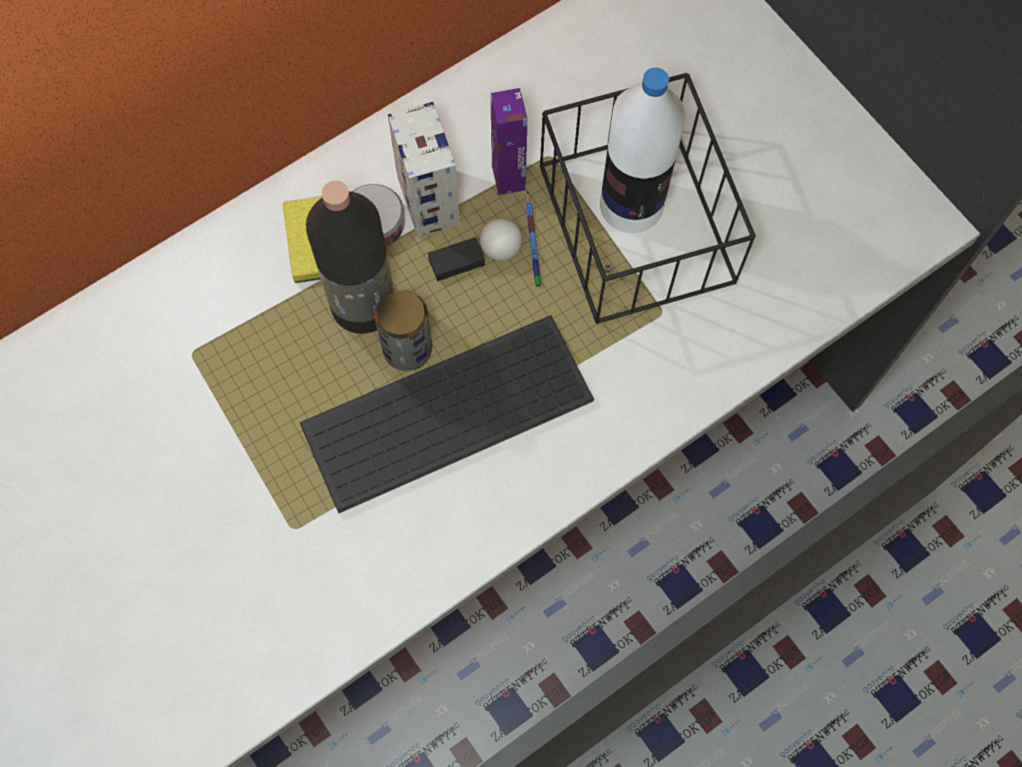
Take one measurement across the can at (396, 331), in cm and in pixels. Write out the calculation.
True size: about 6.3 cm
Edge pixels: (378, 336), (428, 324)
Size in pixels = sqrt((428 - 378)^2 + (336 - 324)^2) = 51 px
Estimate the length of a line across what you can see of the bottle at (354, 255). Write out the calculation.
True size: about 8.4 cm
Edge pixels: (317, 266), (385, 247)
Size in pixels = sqrt((385 - 317)^2 + (266 - 247)^2) = 71 px
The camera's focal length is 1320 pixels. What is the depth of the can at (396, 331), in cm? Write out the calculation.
Depth = focal length * true size / size in pixels = 1320 * 6.3 / 51 = 163.1 cm
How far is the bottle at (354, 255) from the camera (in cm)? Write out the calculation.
Depth = focal length * true size / size in pixels = 1320 * 8.4 / 71 = 156.2 cm
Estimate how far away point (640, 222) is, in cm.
177.3
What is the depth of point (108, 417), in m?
1.710
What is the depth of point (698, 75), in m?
1.890
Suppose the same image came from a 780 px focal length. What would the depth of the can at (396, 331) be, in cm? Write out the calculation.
Depth = focal length * true size / size in pixels = 780 * 6.3 / 51 = 96.4 cm
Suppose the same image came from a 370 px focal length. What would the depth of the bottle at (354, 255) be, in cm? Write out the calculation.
Depth = focal length * true size / size in pixels = 370 * 8.4 / 71 = 43.8 cm
